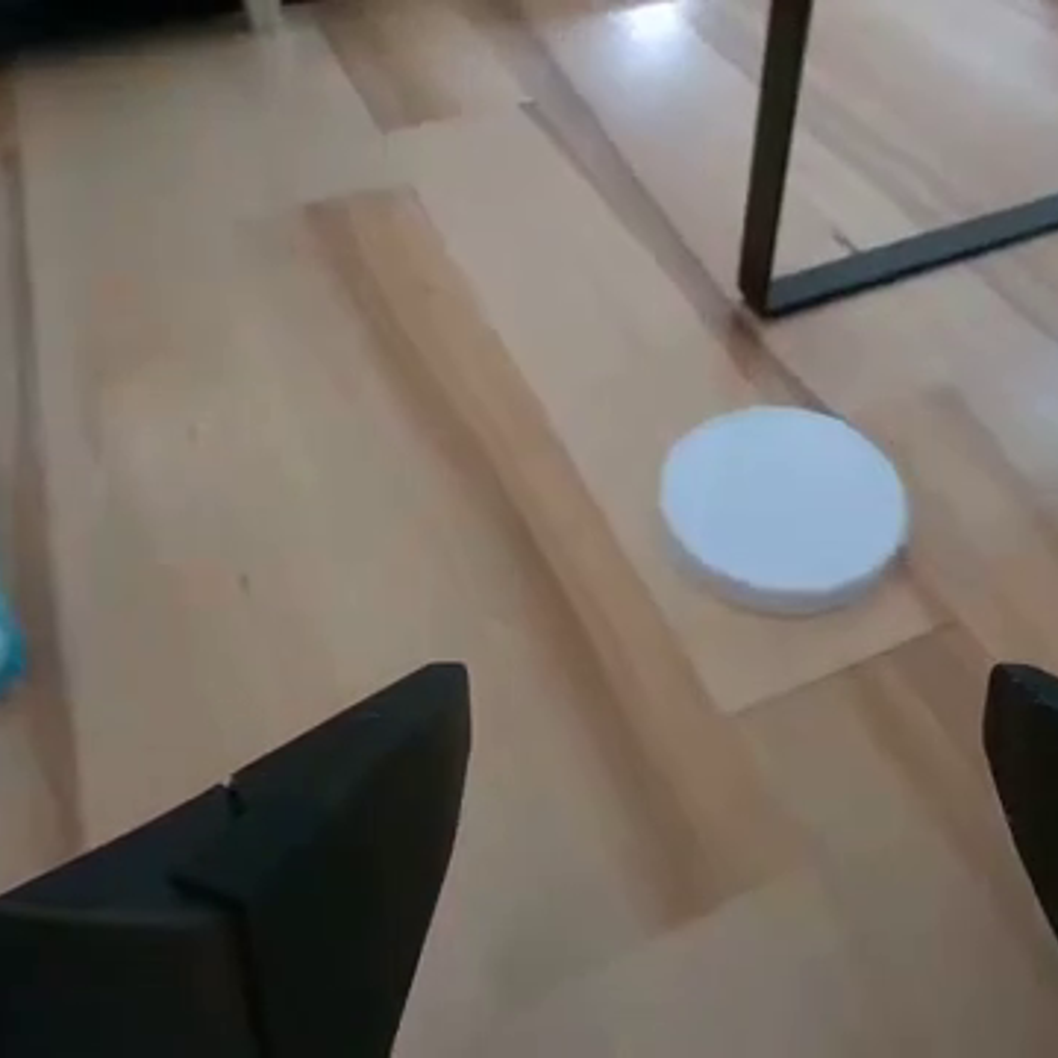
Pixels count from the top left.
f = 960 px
Q: Width across the white round cap @ x=783, y=486, please.
(A) 6 inches
(B) 3 inches
(C) 12 inches
(D) 2 inches
A: (D) 2 inches
